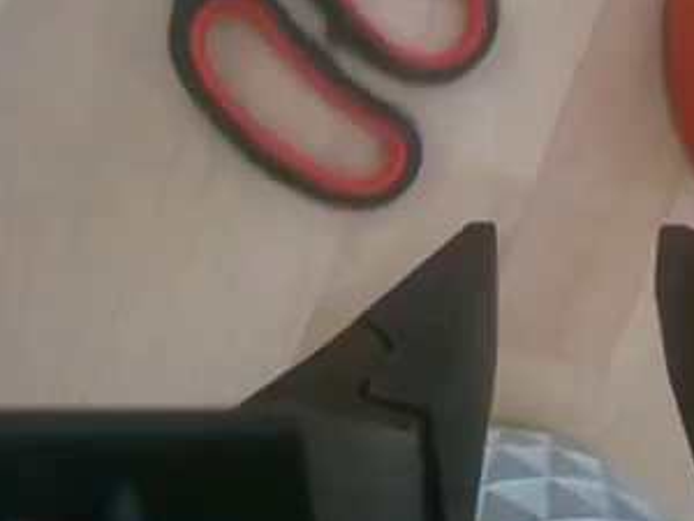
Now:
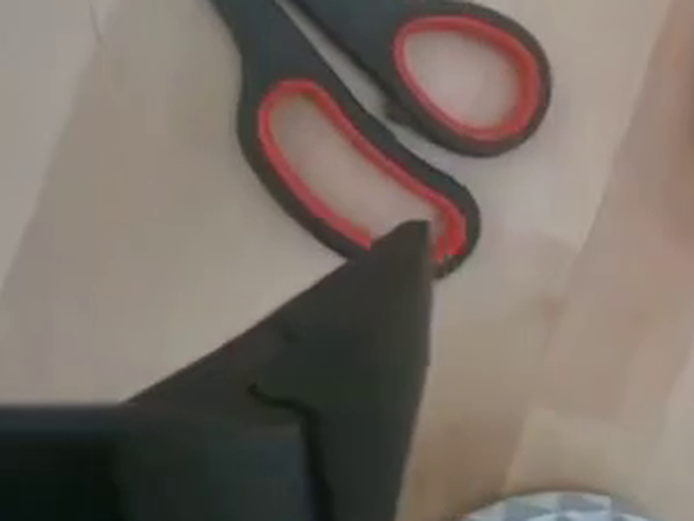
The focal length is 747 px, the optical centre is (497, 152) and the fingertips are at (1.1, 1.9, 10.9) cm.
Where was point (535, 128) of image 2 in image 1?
[482, 57]
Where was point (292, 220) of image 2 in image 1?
[229, 143]
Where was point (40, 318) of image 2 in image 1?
out of view
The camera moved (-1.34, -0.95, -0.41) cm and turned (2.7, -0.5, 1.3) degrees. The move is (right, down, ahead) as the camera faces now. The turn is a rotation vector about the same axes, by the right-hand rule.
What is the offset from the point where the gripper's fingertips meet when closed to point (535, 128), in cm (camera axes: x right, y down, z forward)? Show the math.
Same point in image 1: (482, 57)
Lens distortion: small
With the camera's turn undone = (482, 57) rotated by (-2.7, 0.5, -1.3) degrees = (487, 93)
Shift in x = 487 − 535 = -48 px
Pixels from centre = 487 − 497 = -10 px
Depth = (focal length × move right − pixels from centre × move ahead) / shift = (747 × (-1.34) − (-10) × (-0.41)) / (-48) = (-1000.98 − 4.1) / (-48) = -1005.08 / (-48) = 20.9 cm
Right of the camera = (x − centre x) × depth / focal length = (535 − 497) × 20.9 / 747 = 1.1 cm
Down from the camera = (y − centre y) × depth / focal length = (128 − 152) × 20.9 / 747 = -0.7 cm
From the fingertips = (right, down, depth) − fingertips = (1.1, -0.7, 20.9) − (1.1, 1.9, 10.9) = (0.0, -2.6, 10.0) cm
If I closed now, would that point be between the fingertips? no
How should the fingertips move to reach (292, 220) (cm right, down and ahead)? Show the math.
Same point in image 1: (229, 143)
Lens distortion: small
With the camera's turn undone = (229, 143) rotated by (-2.7, 0.5, -1.3) degrees = (236, 184)
Shift in x = 236 − 292 = -56 px
Pixels from centre = 236 − 497 = -261 px
Depth = (focal length × move right − pixels from centre × move ahead) / shift = (747 × (-1.34) − (-261) × (-0.41)) / (-56) = (-1000.98 − 107.01) / (-56) = -1107.99 / (-56) = 19.8 cm
Right of the camera = (x − centre x) × depth / focal length = (292 − 497) × 19.8 / 747 = -5.4 cm
Down from the camera = (y − centre y) × depth / focal length = (220 − 152) × 19.8 / 747 = 1.8 cm
From the fingertips = (right, down, depth) − fingertips = (-5.4, 1.8, 19.8) − (1.1, 1.9, 10.9) = (-6.5, -0.1, 8.9) cm
If I closed now, would that point be between the fingertips? no
